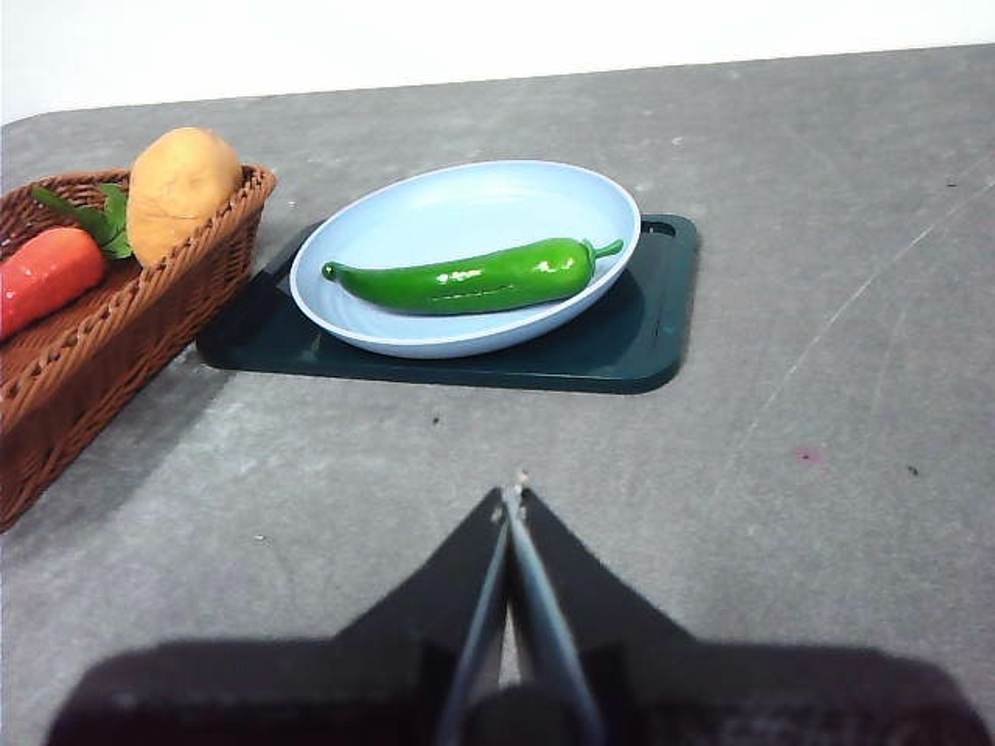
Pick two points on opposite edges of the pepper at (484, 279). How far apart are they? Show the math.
Real span ≈ 13.2 cm
Edges: (354, 293), (593, 268)
Span in the image = √((593 - 354)² + (293 - 268)²) = 240 px
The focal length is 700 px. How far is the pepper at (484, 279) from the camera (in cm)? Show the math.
Distance = focal length · real span / span in the image = 700 · 13.2 / 240 = 38.5 cm
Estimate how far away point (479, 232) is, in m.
0.445
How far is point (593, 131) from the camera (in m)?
0.583
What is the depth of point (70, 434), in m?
0.325
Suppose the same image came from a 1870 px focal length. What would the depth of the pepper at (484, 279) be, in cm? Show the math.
Distance = focal length · real span / span in the image = 1870 · 13.2 / 240 = 102.8 cm
